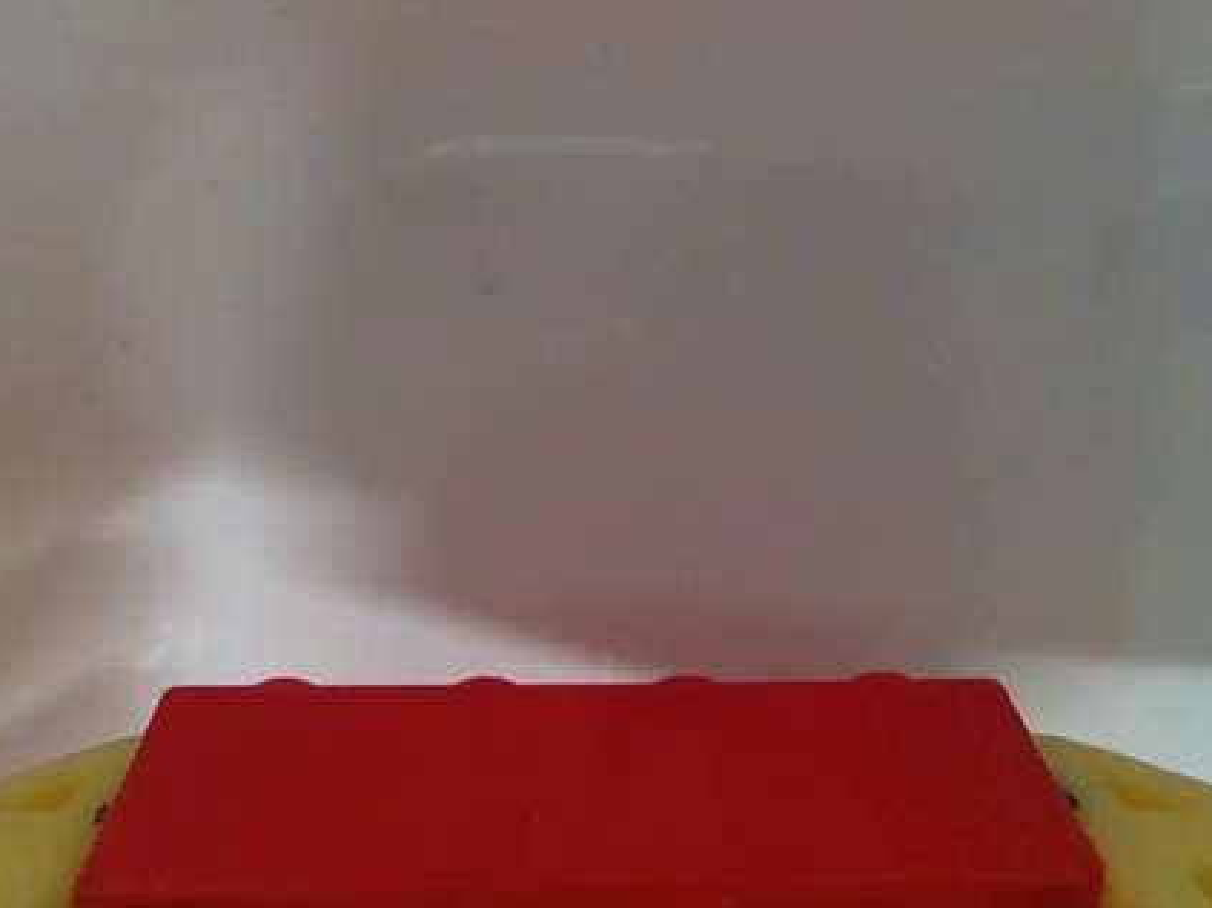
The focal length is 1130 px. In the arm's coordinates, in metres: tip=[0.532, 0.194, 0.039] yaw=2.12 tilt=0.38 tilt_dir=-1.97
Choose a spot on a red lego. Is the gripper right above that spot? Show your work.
Red lego: at (683, 863)
Where the gripper would land: (592, 801)
Gap right in the image ≈ 0.010 m
Gap up in the image ≈ 0.008 m (measured in the arm's xy plane; from this camera angle, the point appears below the landing spot)
Image right, in the arm's axes = (cos(yaw), sin(yaw)) = (cos(2.12), sin(2.12)) = (-0.522, 0.853)
Image up, in the arm's axes = (-sin(yaw), cos(yaw)) = (-0.853, -0.522)
Move = gap right × image right + gap up × image up = 0.010 × (-0.522, 0.853) + 0.008 × (-0.853, -0.522) = (-0.012, 0.004) m
New position = tip + move = (0.532, 0.194) + (-0.012, 0.004) = (0.520, 0.198) m
Distance to move = √((-0.012)² + 0.004²) = 0.013 m
Lined up (within 0.02 m)? 0.013 < 0.02, so yes
